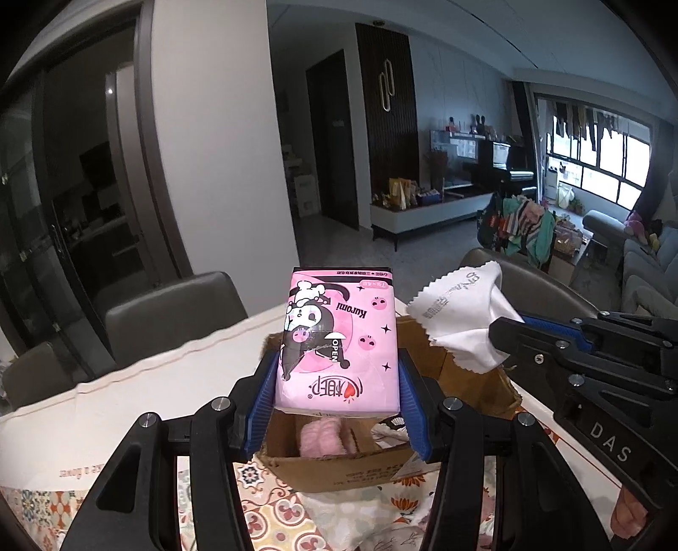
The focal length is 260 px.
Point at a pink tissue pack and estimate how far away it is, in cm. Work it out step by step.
Position in the image: (337, 366)
Opposite edges: (282, 342), (396, 342)
Span in the image = 396 − 282 = 114 px
Physical span ≈ 4.6 cm
Depth = focal length × physical span ÷ span in the image = 260 × 4.6 ÷ 114 = 10.5 cm
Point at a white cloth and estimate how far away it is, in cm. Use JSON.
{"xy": [457, 308], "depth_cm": 13.2}
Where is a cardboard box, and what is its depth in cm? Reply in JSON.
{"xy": [490, 393], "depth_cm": 21.6}
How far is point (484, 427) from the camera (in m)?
0.063
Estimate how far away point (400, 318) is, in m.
0.287
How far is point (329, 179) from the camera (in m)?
3.068
